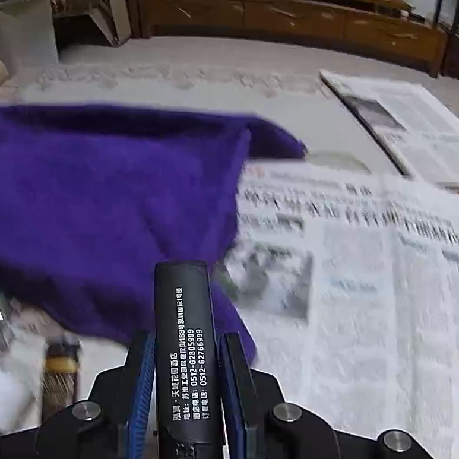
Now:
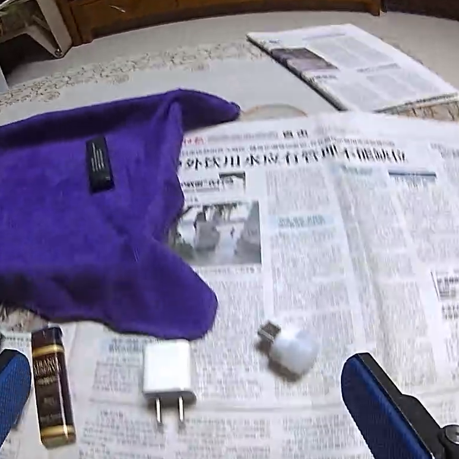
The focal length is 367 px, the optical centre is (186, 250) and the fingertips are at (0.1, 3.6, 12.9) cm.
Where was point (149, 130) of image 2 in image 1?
[211, 150]
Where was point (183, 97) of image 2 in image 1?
[256, 124]
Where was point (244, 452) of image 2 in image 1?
out of view
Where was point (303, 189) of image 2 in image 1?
[360, 251]
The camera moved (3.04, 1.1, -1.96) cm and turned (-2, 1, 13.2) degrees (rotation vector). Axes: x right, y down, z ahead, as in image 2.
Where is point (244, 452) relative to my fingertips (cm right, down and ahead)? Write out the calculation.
Same point in image 1: out of view, so can't triangulate
Depth by eye ≈ 17.4 cm
Right of the camera ≈ 3.2 cm
Down from the camera ≈ 10.9 cm
Offset = (right, down, depth) - fingertips = (3.2, 10.9, 17.4) - (0.1, 3.6, 12.9) = (3.1, 7.3, 4.5) cm
Between the fingers? no
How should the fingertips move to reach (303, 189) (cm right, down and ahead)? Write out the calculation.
Same point in image 1: (360, 251)
Lens distortion: too large to triangulate
Depth by eye ≈ 28.0 cm
Right of the camera ≈ 9.3 cm
Down from the camera ≈ -4.8 cm
Offset = (right, down, depth) - fingertips = (9.3, -4.8, 28.0) - (0.1, 3.6, 12.9) = (9.2, -8.4, 15.1) cm
Between the fingers? no
